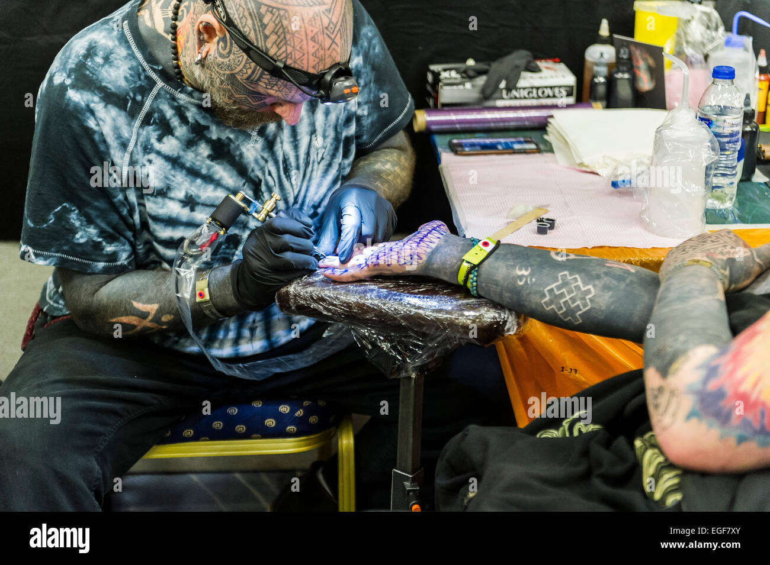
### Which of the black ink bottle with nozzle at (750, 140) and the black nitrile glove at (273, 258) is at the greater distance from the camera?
That's the black ink bottle with nozzle.

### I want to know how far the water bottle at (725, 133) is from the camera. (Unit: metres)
The depth is 1.675 metres.

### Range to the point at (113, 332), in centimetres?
Its depth is about 157.9 centimetres.

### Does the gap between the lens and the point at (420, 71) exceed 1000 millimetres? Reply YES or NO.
YES

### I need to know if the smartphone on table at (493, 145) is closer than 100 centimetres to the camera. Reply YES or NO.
NO

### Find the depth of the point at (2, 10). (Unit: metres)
Close to 2.011 metres.

